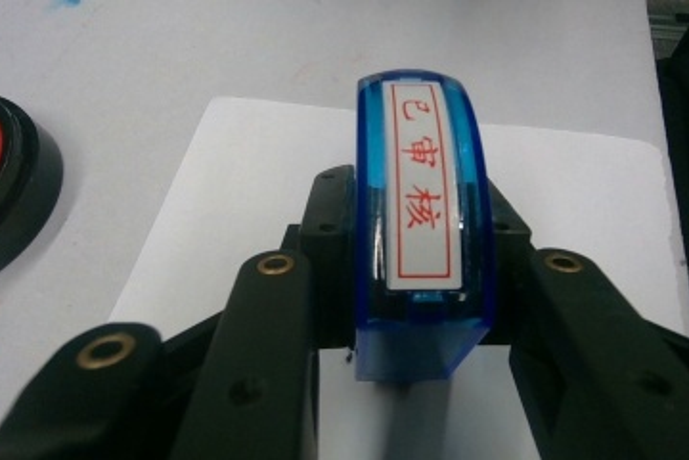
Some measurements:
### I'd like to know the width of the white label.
1.3 cm

